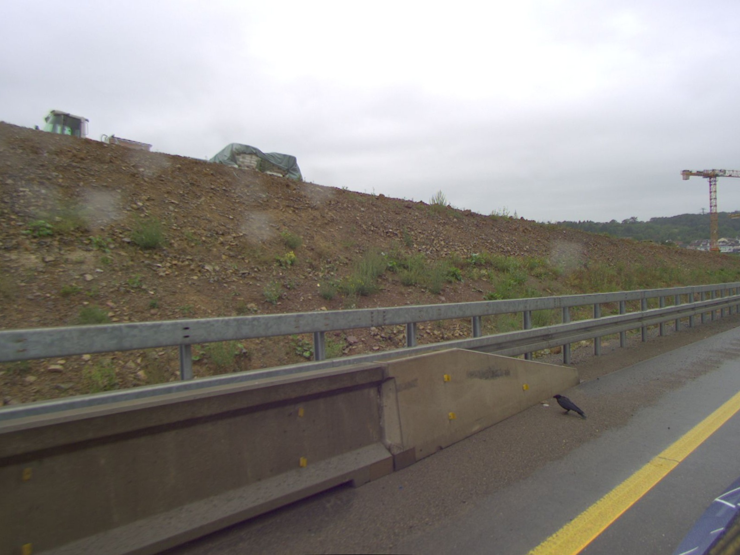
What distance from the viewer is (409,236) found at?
15.7 meters

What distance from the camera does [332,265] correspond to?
12197mm

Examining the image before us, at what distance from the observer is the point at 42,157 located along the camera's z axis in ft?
33.8

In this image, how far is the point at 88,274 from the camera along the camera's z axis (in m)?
7.63

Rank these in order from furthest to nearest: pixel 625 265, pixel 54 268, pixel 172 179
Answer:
pixel 625 265 > pixel 172 179 > pixel 54 268

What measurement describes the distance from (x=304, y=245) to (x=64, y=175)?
18.9 ft

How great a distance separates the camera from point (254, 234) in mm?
11841

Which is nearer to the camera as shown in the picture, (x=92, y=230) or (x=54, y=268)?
(x=54, y=268)

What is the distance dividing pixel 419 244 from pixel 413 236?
0.60 m

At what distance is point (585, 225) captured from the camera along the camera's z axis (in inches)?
1239

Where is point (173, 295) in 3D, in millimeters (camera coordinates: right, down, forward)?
(-3506, 304, 8109)

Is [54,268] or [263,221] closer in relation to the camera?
[54,268]

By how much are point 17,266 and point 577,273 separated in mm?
19796

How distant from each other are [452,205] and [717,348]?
1481 cm

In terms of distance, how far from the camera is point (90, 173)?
10662 mm

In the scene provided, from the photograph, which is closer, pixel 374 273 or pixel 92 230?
pixel 92 230

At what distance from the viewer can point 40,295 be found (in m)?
6.79

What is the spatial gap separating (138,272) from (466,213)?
55.4 ft

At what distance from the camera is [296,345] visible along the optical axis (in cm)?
788

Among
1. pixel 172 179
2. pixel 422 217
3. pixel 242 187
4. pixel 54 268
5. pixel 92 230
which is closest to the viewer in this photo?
pixel 54 268

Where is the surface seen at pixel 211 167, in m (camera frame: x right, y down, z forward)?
(-5.02, -3.35, 14.39)

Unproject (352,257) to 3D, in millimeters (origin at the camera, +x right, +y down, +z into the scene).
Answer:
(-510, -543, 12960)

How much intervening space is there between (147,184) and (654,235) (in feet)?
136
